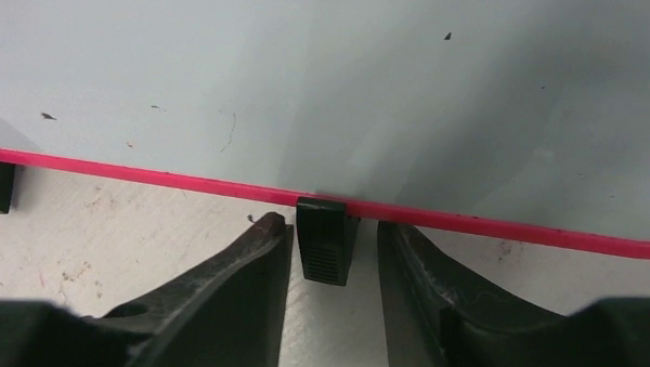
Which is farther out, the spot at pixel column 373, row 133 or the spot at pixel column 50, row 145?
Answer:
The spot at pixel column 50, row 145
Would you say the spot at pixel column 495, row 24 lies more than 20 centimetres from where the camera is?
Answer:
No
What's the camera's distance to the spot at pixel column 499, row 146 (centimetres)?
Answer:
9.6 centimetres
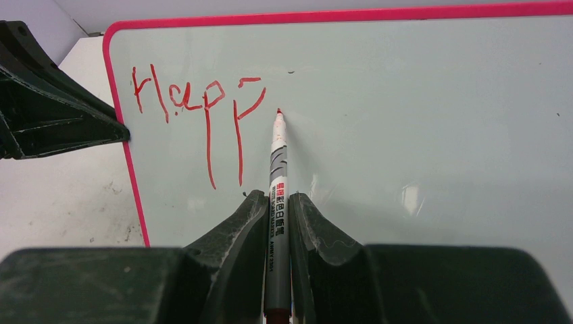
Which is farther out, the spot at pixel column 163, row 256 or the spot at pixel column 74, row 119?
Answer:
The spot at pixel column 74, row 119
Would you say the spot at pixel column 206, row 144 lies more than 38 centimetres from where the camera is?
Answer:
No
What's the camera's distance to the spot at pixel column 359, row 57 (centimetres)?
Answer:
17.5 centimetres
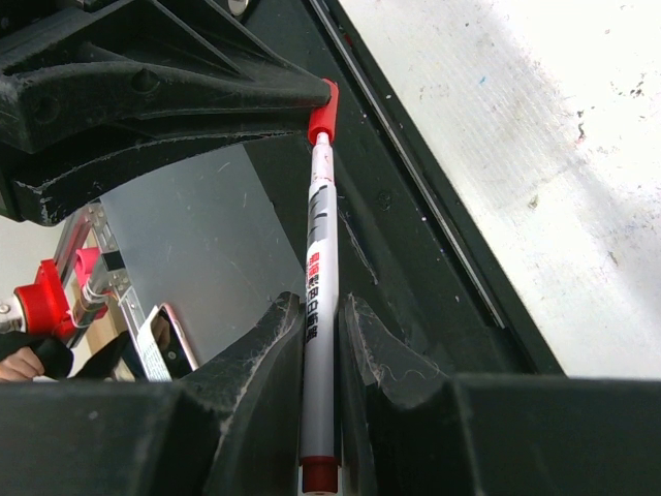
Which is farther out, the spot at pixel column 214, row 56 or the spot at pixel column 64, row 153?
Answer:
The spot at pixel column 214, row 56
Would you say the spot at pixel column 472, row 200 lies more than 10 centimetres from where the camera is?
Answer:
Yes
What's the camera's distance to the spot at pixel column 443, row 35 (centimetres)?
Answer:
27.2 centimetres
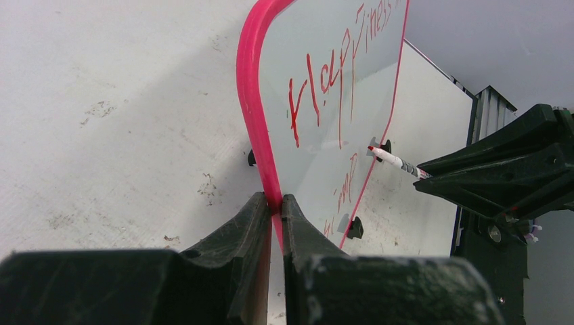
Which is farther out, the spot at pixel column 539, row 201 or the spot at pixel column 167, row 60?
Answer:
The spot at pixel column 167, row 60
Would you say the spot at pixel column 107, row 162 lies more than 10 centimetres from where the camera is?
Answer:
Yes
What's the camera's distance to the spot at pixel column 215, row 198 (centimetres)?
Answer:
32.2 centimetres
